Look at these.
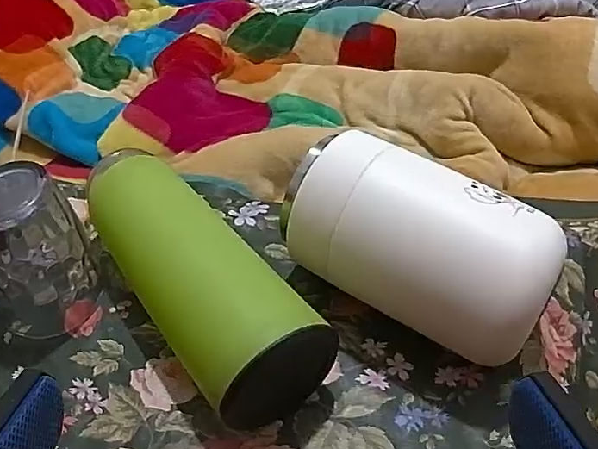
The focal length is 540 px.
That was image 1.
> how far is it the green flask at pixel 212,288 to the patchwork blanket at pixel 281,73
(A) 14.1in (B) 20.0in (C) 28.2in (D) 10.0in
B
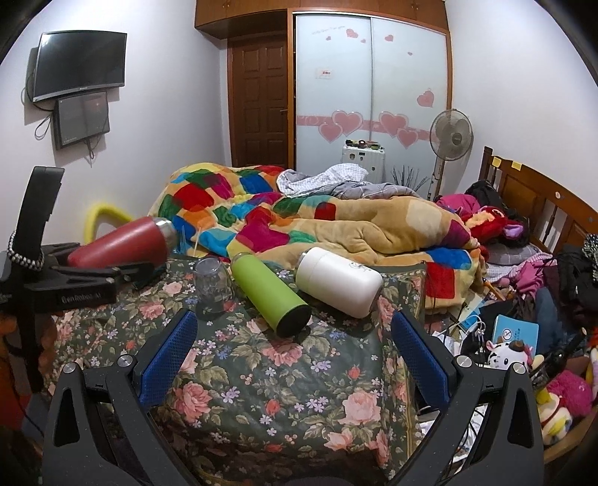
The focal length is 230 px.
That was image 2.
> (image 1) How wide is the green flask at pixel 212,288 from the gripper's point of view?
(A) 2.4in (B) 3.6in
A
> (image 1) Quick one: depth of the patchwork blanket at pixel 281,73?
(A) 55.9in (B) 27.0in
B
